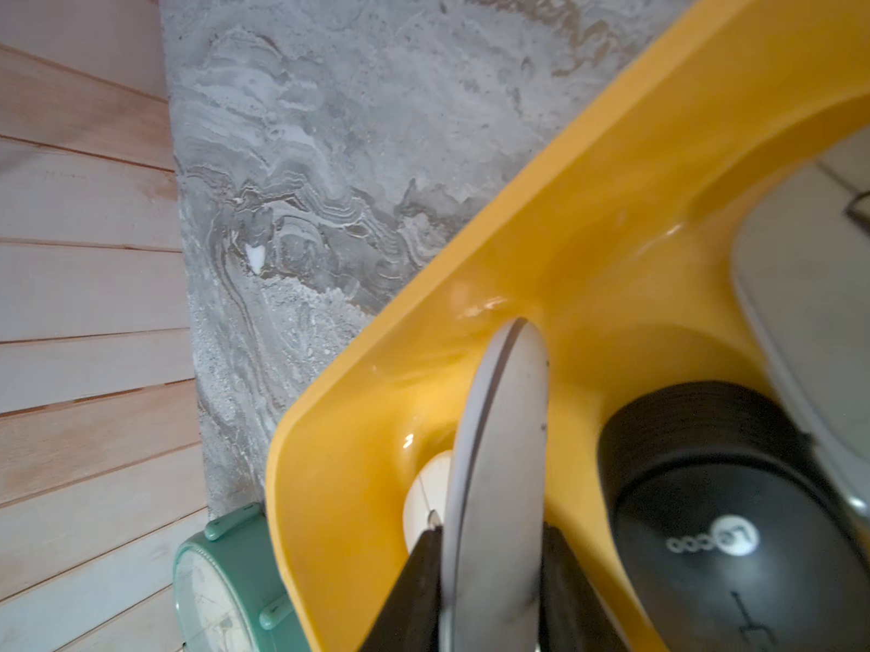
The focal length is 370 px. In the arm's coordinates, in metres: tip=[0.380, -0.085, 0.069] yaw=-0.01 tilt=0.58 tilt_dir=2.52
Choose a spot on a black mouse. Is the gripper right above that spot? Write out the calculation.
Black mouse: at (746, 564)
Where the gripper would land: (554, 453)
Gap right in the image ~ 0.058 m
Gap up in the image ~ 0.000 m
Image right, in the arm's axes = (cos(yaw), sin(yaw)) = (cos(-0.01), sin(-0.01)) = (1.000, -0.010)
Image up, in the arm's axes = (-sin(yaw), cos(yaw)) = (0.010, 1.000)
Move = gap right * image right + gap up * image up = 0.058 * (1.000, -0.010) + 0.000 * (0.010, 1.000) = (0.058, -0.001) m
New position = tip + move = (0.380, -0.085) + (0.058, -0.001) = (0.438, -0.086) m
Length of the move = sqrt(0.058**2 + (-0.001)**2) = 0.058 m
Lined up (within 0.02 m)? 0.058 >= 0.02, so no
